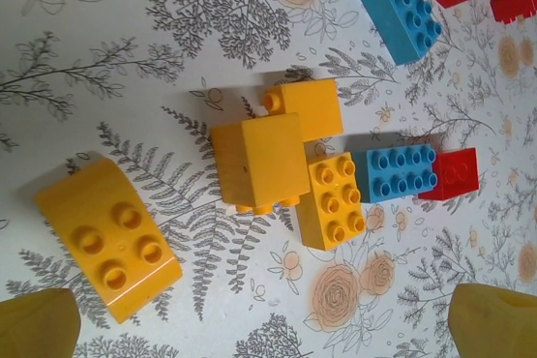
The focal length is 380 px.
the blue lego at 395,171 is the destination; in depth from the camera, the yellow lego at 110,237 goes farther
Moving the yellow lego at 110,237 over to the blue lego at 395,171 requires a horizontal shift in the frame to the right.
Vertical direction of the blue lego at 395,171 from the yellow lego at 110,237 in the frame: up
